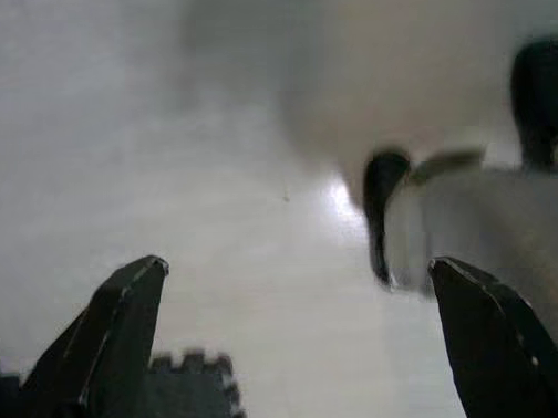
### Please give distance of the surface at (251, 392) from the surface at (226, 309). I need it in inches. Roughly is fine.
~5 inches

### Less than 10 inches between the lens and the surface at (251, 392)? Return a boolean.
false

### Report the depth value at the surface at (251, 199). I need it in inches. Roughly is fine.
~24 inches

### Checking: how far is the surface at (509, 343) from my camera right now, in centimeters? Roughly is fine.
~8 centimeters

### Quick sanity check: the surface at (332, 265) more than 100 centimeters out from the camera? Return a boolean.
false

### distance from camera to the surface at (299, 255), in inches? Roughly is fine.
~24 inches

